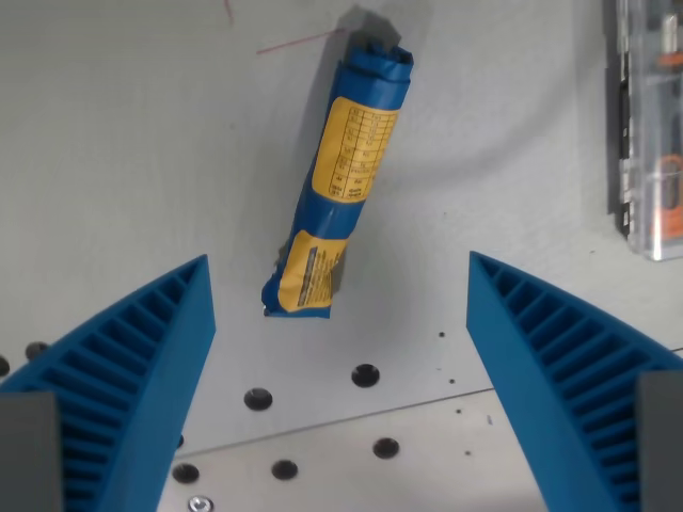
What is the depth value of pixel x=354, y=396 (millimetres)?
The camera is 418 mm from pixel x=354, y=396.
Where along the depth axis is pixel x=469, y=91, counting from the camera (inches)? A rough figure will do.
13 in from the camera.
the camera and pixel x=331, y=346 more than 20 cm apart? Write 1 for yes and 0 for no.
1
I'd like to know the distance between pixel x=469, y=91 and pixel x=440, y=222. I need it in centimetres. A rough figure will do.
Looks like 7 cm.
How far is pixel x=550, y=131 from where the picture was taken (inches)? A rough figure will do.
Maybe 14 in.
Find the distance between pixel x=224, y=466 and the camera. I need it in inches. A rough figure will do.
That's 17 in.
